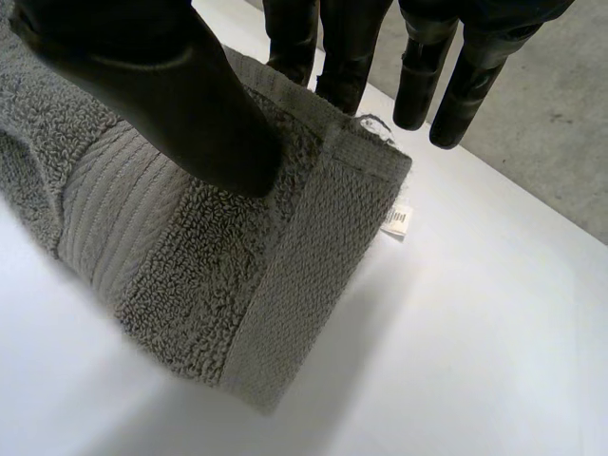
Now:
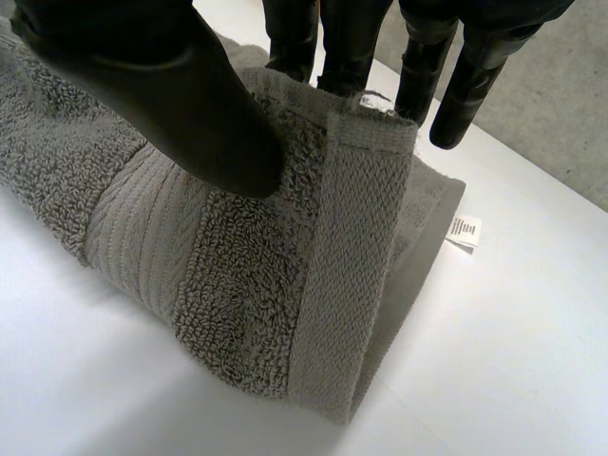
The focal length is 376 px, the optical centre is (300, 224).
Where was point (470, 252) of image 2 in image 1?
[401, 240]
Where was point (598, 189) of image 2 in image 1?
[530, 177]
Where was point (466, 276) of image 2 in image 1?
[393, 263]
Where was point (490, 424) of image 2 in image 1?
[404, 401]
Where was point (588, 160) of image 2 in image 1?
[520, 149]
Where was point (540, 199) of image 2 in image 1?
[475, 187]
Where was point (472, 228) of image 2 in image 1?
[403, 216]
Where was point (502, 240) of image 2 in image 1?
[432, 228]
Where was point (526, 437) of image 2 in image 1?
[437, 410]
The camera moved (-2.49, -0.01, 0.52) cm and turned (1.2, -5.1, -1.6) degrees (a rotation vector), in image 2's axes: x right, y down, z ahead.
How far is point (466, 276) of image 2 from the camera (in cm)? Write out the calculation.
Match in image 1: (393, 263)
Lens distortion: small
Without the rotation = (393, 263) rotated by (-1.2, 5.1, 1.6) degrees = (428, 275)
Parallax in x = 428 - 466 = -38 px
Pixels from centre = 428 - 300 = 128 px
Depth = (focal length × move right - pixels from centre × move ahead) / parallax = (376 × (-2.49) - 128 × 0.52) / (-38) = (-936.24 - 66.56) / (-38) = -1002.8 / (-38) = 26.4 cm
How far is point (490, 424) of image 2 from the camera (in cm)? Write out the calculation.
Match in image 1: (404, 401)
Lens distortion: small
Without the rotation = (404, 401) rotated by (-1.2, 5.1, 1.6) degrees = (437, 419)
Parallax in x = 437 - 490 = -53 px
Pixels from centre = 437 - 300 = 137 px
Depth = (focal length × move right - pixels from centre × move ahead) / parallax = (376 × (-2.49) - 137 × 0.52) / (-53) = (-936.24 - 71.24) / (-53) = -1007.48 / (-53) = 19.0 cm
